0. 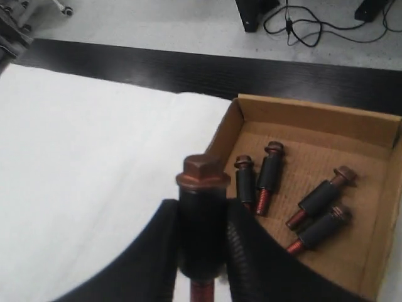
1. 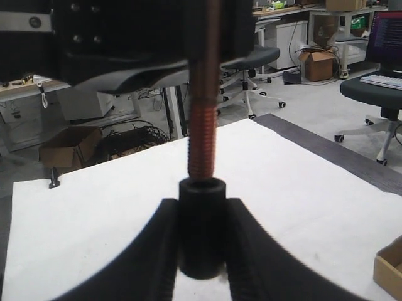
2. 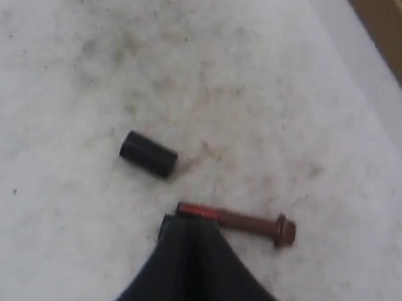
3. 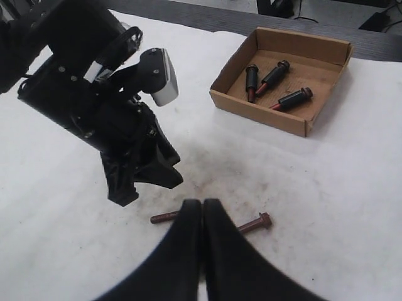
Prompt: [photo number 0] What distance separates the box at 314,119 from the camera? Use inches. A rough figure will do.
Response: 12 inches

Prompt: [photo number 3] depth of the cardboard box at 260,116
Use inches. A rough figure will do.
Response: 17 inches

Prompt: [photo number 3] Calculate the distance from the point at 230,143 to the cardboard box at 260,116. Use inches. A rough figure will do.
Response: 2 inches

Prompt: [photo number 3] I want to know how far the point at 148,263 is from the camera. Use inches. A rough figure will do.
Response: 3 inches

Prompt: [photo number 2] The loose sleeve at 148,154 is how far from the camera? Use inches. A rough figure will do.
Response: 10 inches

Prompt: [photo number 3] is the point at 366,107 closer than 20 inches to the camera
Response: Yep

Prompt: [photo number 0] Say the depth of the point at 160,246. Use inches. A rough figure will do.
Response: 3 inches

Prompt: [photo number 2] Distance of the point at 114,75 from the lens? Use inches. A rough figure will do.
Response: 11 inches

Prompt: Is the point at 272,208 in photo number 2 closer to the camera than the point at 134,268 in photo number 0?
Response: Nope

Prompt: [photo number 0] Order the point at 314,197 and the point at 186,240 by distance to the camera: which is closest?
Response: The point at 186,240

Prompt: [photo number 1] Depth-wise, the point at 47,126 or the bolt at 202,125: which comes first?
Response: The bolt at 202,125

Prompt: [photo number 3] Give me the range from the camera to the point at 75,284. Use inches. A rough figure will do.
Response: 15 inches

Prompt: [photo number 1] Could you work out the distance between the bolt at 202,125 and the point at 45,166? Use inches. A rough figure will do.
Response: 90 inches

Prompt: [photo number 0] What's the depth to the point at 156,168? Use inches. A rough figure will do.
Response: 15 inches

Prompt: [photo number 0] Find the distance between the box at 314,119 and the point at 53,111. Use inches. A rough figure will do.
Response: 16 inches

